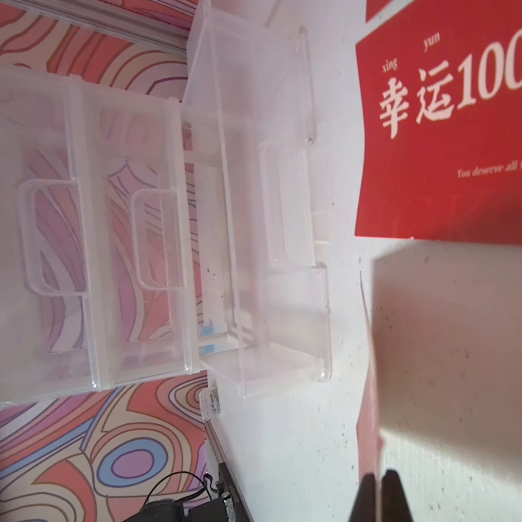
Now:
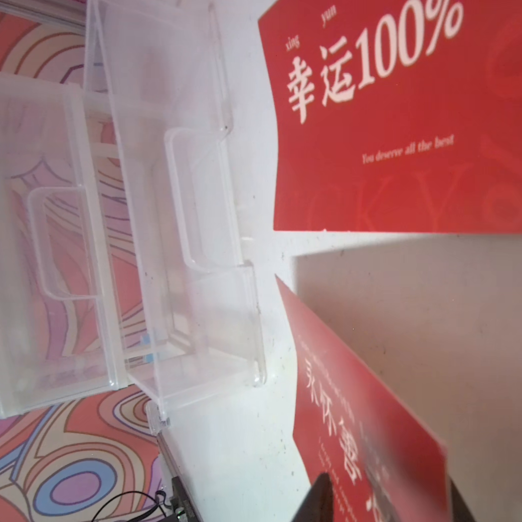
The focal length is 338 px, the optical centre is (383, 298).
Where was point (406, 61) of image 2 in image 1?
[512, 85]
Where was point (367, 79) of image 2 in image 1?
[468, 101]
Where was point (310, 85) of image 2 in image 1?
[404, 104]
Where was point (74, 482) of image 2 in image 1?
[132, 457]
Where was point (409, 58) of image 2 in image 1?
[516, 83]
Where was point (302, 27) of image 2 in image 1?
[401, 51]
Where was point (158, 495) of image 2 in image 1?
[206, 478]
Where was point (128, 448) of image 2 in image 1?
[179, 431]
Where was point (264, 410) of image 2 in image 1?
[326, 404]
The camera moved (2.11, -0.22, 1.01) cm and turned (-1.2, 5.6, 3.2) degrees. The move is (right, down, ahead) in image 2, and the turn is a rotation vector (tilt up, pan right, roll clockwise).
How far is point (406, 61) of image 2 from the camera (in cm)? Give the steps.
Same point in image 1: (512, 85)
Lens distortion: small, but non-square pixels can throw off triangulation
Depth by eye ≈ 10.4 cm
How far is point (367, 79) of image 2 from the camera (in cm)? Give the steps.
Same point in image 1: (468, 101)
Lens distortion: small, but non-square pixels can throw off triangulation
Depth by eye ≈ 11.8 cm
